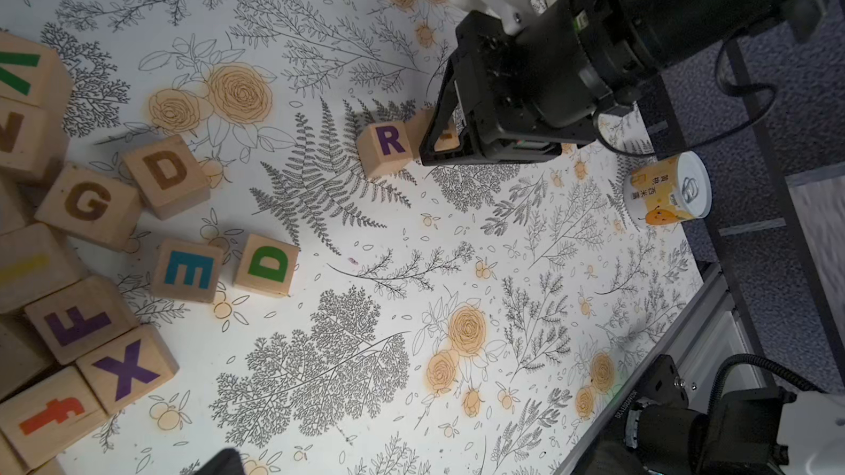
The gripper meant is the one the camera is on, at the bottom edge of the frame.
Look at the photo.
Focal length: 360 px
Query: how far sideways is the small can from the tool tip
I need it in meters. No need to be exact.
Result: right by 0.29 m
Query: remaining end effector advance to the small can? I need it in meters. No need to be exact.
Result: 0.33 m
